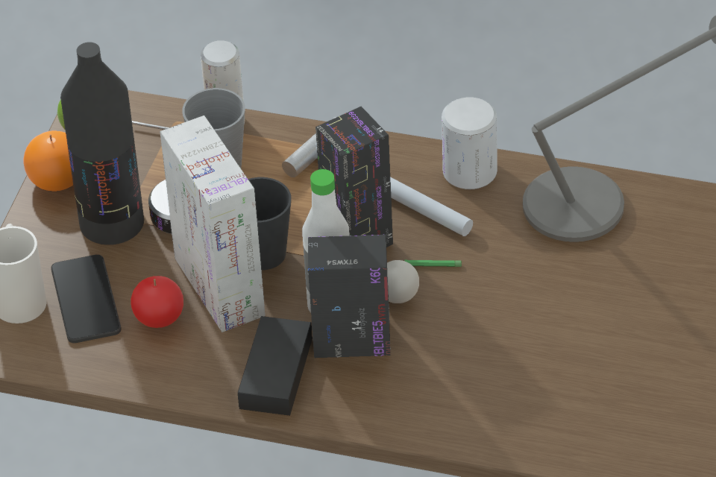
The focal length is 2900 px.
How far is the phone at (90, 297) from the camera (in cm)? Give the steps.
Real size ≈ 7.0 cm
Edge pixels: (60, 304), (112, 292)
Size in pixels = √((112 − 60)² + (304 − 292)²) = 53 px
Distance from the camera = focal length × real size / size in pixels = 2900 × 7.0 / 53 = 383.0 cm
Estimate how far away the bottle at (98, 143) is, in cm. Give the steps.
Real size ≈ 8.7 cm
Edge pixels: (68, 148), (134, 138)
Size in pixels = √((134 − 68)² + (148 − 138)²) = 67 px
Distance from the camera = focal length × real size / size in pixels = 2900 × 8.7 / 67 = 376.6 cm
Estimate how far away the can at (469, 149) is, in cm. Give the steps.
Real size ≈ 12.5 cm
Edge pixels: (468, 98), (470, 188)
Size in pixels = √((470 − 468)² + (188 − 98)²) = 90 px
Distance from the camera = focal length × real size / size in pixels = 2900 × 12.5 / 90 = 402.8 cm
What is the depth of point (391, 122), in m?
5.260
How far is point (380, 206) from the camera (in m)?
3.804
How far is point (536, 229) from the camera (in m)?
3.871
